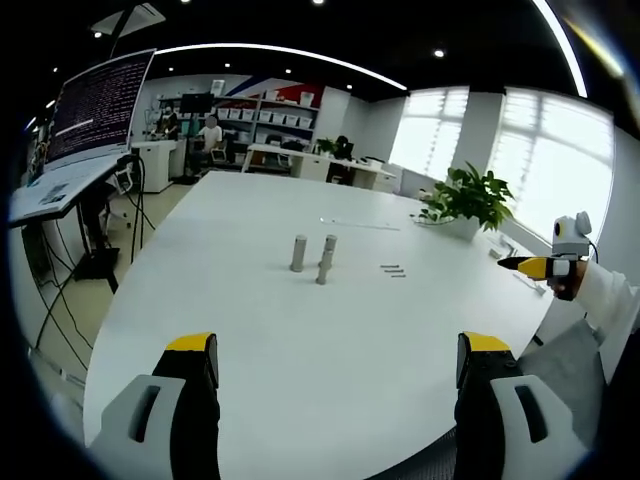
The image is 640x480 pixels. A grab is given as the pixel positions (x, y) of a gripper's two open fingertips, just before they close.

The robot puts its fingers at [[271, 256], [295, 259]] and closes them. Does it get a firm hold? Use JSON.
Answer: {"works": false, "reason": "misses"}

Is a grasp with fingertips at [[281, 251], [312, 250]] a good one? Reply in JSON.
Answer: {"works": true}

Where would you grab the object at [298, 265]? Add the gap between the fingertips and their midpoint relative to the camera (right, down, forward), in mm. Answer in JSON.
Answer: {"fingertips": [[287, 250], [310, 254]], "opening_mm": 40, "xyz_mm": [-60, 18, 368]}

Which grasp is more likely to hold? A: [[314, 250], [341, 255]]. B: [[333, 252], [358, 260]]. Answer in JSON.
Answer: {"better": "A", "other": "finger_hits_object"}

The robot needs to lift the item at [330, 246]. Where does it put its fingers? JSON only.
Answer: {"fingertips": [[311, 250], [344, 255]]}

